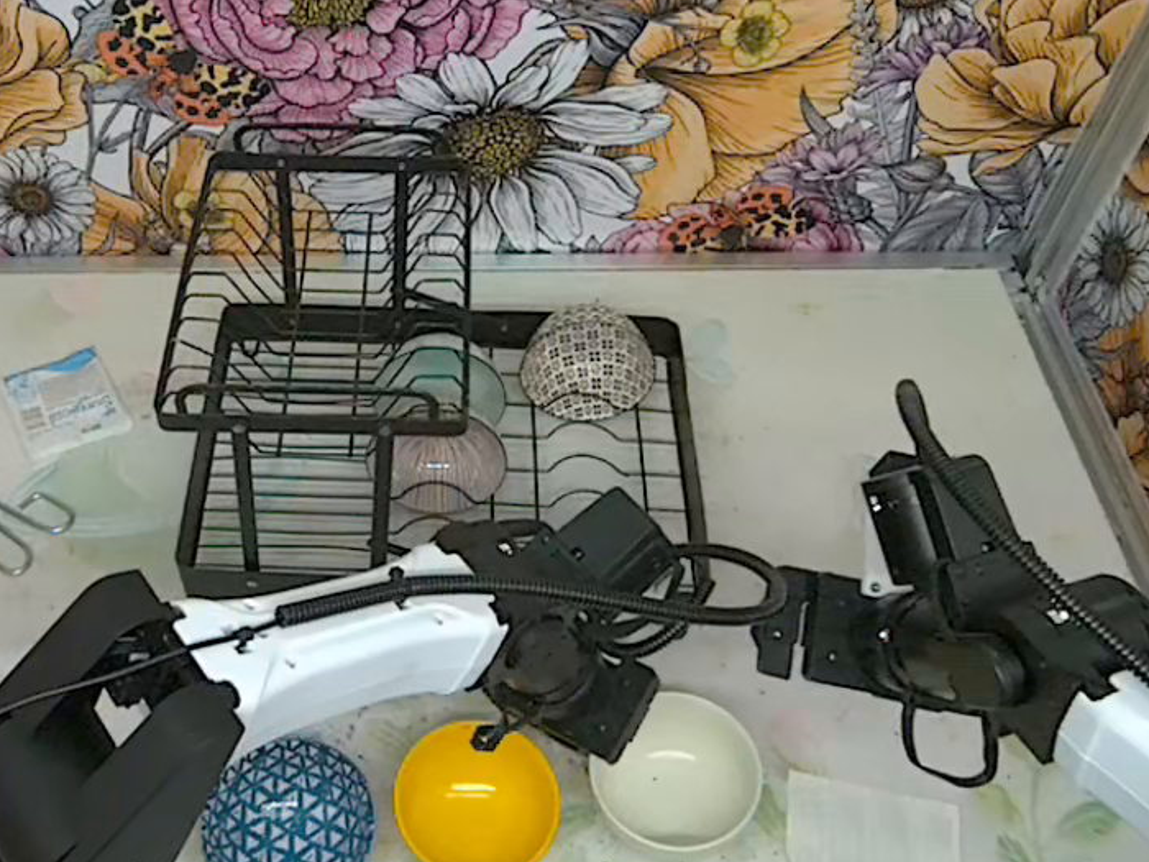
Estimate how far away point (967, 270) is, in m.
1.274
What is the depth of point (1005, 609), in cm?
57.7
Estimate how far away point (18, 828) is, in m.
0.500
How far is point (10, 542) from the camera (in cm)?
103.4
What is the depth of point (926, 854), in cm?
86.9
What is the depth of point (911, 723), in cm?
71.0
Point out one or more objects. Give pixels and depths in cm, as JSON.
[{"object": "brown patterned ceramic bowl", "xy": [583, 362], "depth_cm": 112.0}, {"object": "mint green ceramic bowl", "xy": [445, 376], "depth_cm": 81.8}, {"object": "metal wire tongs", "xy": [7, 526], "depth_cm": 104.8}, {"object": "clear plastic compartment box", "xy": [875, 849], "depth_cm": 87.2}]
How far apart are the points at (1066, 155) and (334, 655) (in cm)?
97.5
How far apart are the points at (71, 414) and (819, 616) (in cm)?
66.9
